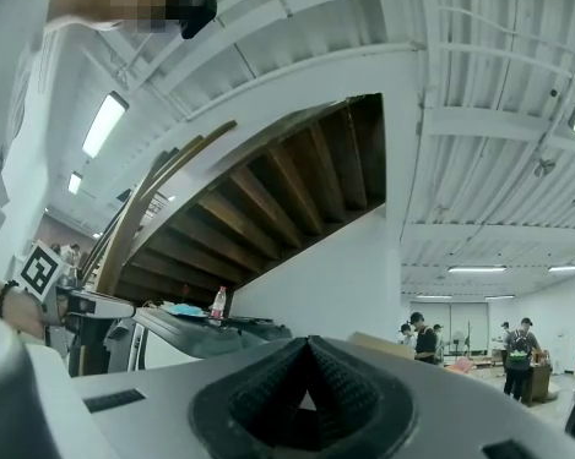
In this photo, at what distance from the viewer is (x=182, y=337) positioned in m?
0.675

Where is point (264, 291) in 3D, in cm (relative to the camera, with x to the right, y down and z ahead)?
(-26.3, 68.3, 197.8)

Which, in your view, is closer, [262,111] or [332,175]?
[262,111]

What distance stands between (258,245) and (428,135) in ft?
5.225

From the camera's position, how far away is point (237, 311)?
6.545ft

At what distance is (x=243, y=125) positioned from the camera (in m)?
1.252

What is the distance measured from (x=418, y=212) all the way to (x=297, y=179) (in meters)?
1.656

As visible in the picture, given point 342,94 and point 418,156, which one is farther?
point 418,156

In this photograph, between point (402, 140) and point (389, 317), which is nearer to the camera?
point (402, 140)

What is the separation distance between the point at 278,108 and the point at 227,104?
354 millimetres

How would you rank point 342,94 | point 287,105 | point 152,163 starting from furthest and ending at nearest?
point 152,163 > point 287,105 > point 342,94

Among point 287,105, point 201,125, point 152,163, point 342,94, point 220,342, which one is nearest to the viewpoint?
point 220,342

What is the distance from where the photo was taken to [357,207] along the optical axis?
6.180 feet

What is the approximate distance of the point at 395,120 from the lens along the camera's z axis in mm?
955

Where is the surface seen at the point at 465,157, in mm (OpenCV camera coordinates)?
(1516, -671, 1164)

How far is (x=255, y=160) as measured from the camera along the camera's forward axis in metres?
1.192

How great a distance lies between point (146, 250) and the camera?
1.371 metres

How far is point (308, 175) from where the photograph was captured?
1.425 m

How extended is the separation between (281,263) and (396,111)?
1.725 m

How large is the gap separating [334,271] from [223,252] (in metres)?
1.076

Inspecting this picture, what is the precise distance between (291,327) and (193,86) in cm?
228.2

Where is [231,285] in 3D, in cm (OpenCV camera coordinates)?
(-68.3, 66.6, 214.5)

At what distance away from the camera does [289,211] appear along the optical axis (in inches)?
65.39
